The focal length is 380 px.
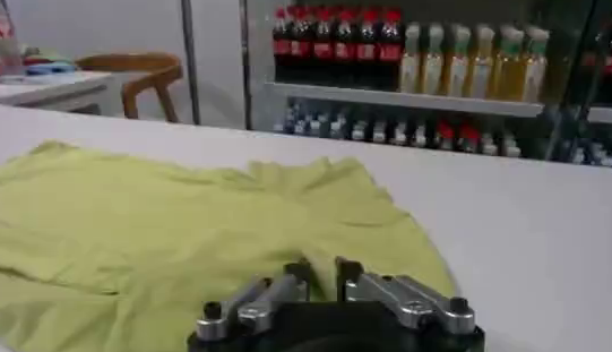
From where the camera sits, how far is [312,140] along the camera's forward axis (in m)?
0.564

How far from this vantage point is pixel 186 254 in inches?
11.72

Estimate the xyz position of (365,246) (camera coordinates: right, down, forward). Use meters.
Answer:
(0.051, 0.059, 0.313)

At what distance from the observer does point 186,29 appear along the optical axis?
1964mm

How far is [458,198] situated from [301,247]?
0.192 metres

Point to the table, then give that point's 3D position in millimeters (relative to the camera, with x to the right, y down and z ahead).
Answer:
(559, 247), at (219, 61, 314)

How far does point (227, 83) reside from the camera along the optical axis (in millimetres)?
2024

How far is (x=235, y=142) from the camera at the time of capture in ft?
1.818

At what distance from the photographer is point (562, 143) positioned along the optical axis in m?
1.038

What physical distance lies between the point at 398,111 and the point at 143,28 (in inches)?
58.43

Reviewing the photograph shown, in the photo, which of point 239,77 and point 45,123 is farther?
point 239,77

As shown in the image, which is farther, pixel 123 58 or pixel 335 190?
pixel 123 58

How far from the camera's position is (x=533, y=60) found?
1.085 meters

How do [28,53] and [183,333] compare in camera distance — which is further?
[28,53]

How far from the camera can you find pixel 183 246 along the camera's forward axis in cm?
30.9

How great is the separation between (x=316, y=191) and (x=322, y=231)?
0.078 meters

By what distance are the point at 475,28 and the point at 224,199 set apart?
3.579ft

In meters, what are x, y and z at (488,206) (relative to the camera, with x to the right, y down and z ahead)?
(0.188, 0.032, 0.380)
